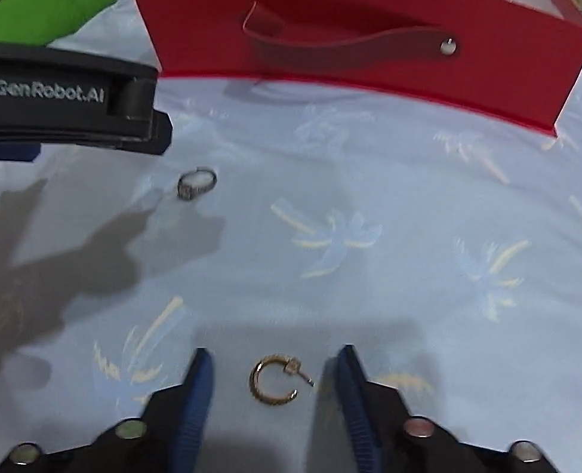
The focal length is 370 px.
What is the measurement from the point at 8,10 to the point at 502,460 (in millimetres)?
739

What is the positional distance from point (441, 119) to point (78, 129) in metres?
0.219

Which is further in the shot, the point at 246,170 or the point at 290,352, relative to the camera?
the point at 246,170

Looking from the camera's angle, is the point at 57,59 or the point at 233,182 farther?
the point at 233,182

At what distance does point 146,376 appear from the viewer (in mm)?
124

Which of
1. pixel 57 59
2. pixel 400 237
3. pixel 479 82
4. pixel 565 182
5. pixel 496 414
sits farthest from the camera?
pixel 479 82

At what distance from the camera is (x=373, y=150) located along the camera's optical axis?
0.203 m

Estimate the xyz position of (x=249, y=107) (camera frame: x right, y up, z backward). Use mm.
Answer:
(-27, 87, -237)

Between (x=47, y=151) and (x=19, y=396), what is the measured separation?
187mm

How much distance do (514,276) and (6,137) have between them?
18.9 centimetres

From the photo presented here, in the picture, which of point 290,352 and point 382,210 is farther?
point 382,210

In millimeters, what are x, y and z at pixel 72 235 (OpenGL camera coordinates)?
(-116, 3, -173)

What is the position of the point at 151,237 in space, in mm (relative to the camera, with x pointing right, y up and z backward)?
(-66, 0, -168)

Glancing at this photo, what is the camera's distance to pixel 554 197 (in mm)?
179

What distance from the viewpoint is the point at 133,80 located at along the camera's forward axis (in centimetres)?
8.0

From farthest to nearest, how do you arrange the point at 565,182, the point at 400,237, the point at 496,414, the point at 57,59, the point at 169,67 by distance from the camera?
the point at 169,67
the point at 565,182
the point at 400,237
the point at 496,414
the point at 57,59

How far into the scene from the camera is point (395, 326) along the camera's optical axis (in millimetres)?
134

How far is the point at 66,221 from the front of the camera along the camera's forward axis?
0.179 metres

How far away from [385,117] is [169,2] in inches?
6.95

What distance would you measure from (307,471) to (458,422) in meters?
0.055

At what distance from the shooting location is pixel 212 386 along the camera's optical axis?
11.8cm

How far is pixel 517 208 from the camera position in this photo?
173 millimetres

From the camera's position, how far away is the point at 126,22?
15.86 inches
